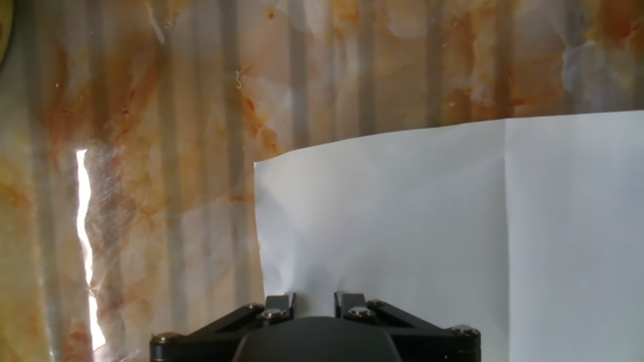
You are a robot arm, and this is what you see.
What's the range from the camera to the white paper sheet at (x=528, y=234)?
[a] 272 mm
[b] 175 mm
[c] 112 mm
a
